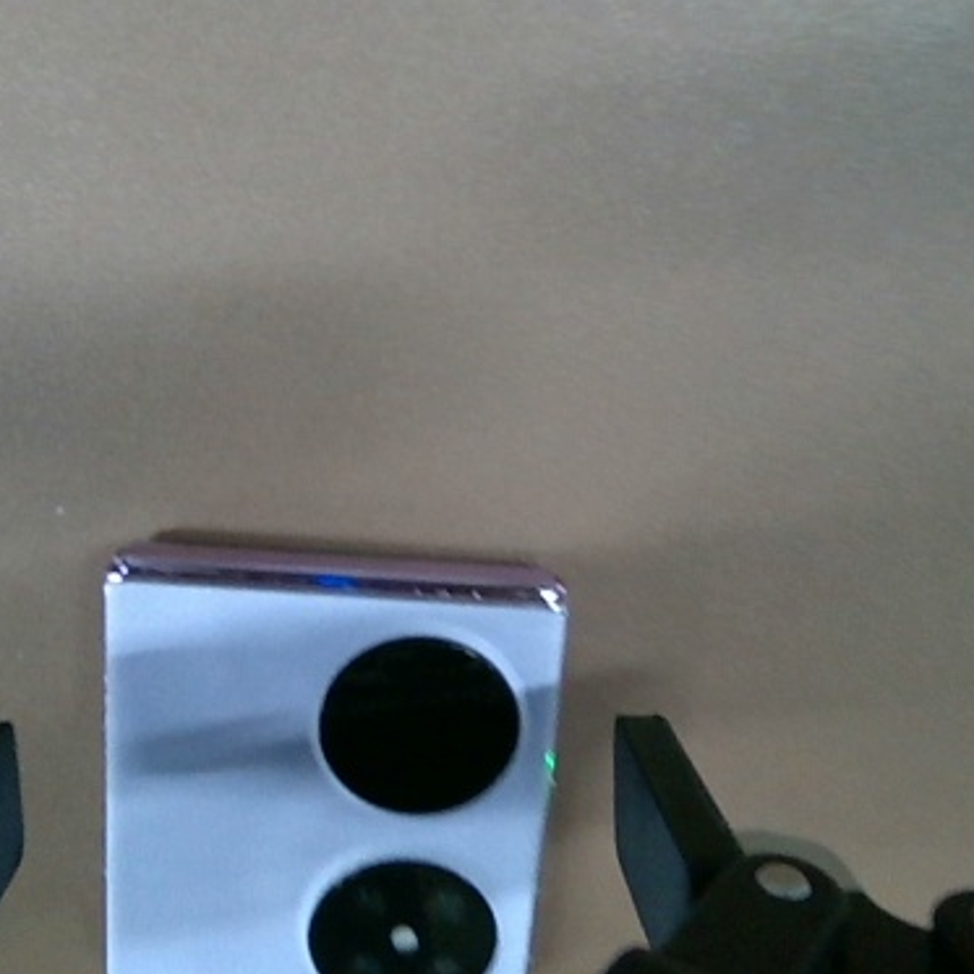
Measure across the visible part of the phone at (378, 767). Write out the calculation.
True size: about 7.1 cm
Endpoints: (105, 767), (552, 767)
Apparent size = 552 - 105 = 447 px
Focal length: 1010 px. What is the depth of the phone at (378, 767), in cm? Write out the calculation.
Depth = focal length * true size / apparent size = 1010 * 7.1 / 447 = 16.0 cm
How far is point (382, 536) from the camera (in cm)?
17.2
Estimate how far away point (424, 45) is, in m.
0.155
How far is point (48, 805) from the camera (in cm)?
18.2
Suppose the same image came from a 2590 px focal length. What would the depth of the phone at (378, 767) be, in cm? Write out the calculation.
Depth = focal length * true size / apparent size = 2590 * 7.1 / 447 = 41.1 cm
